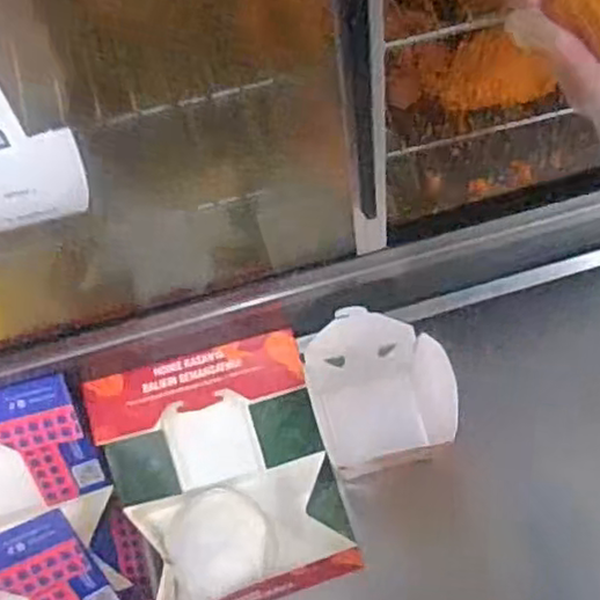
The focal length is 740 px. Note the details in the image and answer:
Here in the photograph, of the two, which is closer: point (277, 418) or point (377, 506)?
point (277, 418)

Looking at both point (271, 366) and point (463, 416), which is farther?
point (463, 416)

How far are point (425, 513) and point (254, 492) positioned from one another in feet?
0.586

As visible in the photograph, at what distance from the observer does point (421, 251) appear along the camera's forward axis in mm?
601

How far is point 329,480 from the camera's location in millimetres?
627

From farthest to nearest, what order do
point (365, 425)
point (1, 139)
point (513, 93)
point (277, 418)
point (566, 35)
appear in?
point (365, 425) → point (277, 418) → point (513, 93) → point (566, 35) → point (1, 139)

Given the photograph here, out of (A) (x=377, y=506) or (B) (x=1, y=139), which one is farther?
(A) (x=377, y=506)

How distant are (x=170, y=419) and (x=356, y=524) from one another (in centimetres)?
22.6

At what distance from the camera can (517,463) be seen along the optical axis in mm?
709

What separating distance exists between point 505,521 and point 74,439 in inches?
16.04

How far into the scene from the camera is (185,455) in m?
0.625

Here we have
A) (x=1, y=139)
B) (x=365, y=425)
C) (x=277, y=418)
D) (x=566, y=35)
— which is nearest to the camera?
(x=1, y=139)

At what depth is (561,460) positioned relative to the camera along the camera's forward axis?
0.696 metres

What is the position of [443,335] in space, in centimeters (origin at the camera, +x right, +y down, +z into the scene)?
(14.0, 3.5, 72.0)

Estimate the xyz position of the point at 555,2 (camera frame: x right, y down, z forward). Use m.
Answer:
(0.129, -0.148, 0.384)

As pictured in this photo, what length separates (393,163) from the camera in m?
0.614

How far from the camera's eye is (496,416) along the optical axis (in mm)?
716

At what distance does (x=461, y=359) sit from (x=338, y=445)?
15.3cm

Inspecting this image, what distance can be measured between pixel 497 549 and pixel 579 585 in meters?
0.085

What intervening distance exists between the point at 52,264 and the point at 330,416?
0.301 metres

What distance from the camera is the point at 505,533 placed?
70.1 centimetres

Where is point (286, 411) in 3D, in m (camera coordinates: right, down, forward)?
(-0.011, 0.091, 0.603)

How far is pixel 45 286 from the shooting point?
753 millimetres
